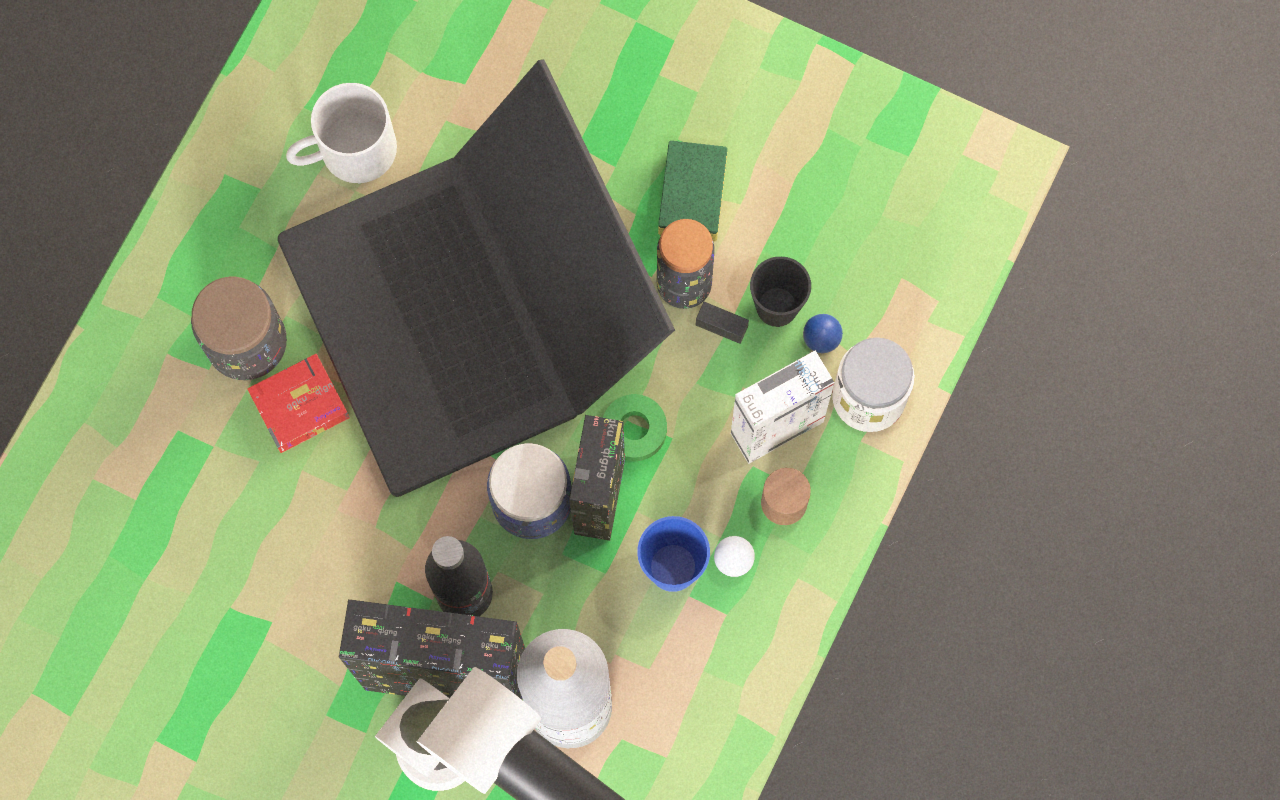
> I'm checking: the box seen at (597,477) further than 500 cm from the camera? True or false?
false
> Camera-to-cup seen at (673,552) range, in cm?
approx. 268 cm
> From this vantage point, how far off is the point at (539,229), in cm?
approx. 269 cm
